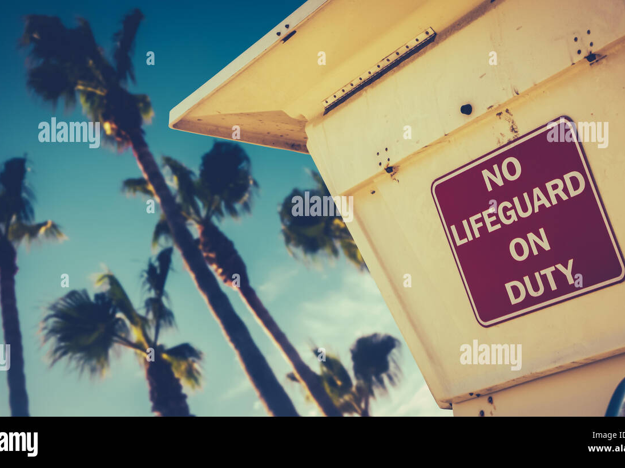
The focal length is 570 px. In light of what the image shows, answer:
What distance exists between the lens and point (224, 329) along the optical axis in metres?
10.5

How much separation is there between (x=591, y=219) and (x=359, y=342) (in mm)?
14443

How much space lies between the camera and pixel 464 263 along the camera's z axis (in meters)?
2.14

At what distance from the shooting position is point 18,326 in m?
13.7

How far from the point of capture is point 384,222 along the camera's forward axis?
94.2 inches

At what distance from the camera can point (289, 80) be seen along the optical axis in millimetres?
2444

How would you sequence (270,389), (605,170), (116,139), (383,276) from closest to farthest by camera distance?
(605,170) < (383,276) < (270,389) < (116,139)

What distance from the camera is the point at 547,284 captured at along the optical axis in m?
1.96

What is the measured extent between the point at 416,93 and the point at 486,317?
897mm

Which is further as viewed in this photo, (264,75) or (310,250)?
(310,250)

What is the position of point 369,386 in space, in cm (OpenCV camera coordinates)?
(153, 413, 1544)

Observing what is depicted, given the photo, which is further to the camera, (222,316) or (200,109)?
(222,316)

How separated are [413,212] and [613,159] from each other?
75cm

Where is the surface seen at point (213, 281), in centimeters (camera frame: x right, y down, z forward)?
(-188, 90, 1086)

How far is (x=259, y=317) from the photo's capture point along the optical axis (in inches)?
473

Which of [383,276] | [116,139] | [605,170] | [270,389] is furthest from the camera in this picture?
[116,139]

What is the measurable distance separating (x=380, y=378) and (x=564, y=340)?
1401cm

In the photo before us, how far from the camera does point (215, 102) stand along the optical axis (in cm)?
256

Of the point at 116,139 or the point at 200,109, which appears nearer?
the point at 200,109

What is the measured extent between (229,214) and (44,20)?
5.32 m

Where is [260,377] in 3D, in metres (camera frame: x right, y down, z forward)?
(-0.92, 2.53, 10.09)

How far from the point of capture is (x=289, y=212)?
1218 cm

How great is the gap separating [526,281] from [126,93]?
37.9ft
